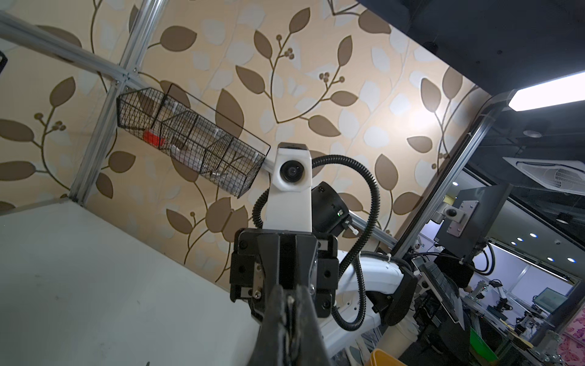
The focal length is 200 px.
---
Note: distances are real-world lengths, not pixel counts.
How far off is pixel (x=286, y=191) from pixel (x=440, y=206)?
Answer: 26.8 inches
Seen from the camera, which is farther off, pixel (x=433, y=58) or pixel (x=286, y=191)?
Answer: pixel (x=433, y=58)
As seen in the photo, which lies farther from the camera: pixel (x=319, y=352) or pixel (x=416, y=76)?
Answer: pixel (x=416, y=76)
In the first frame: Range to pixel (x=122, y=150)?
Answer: 27.3 inches
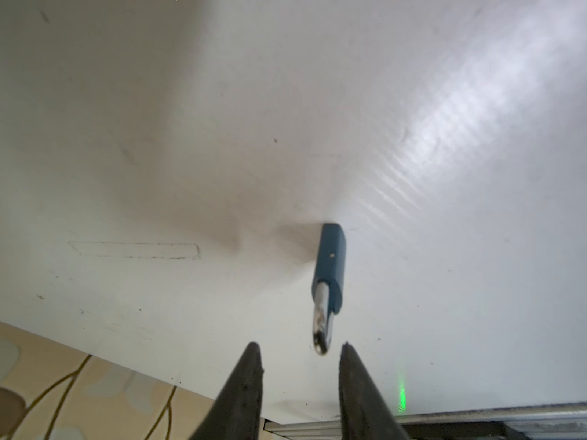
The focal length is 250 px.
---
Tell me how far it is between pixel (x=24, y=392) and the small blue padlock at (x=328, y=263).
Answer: 20.0 inches
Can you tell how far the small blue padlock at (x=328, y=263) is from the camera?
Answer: 3.4 inches
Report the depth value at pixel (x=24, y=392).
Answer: 13.7 inches
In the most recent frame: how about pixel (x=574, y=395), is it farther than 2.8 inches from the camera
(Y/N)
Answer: Y
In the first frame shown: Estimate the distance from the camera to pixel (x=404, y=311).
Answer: 16.9 inches
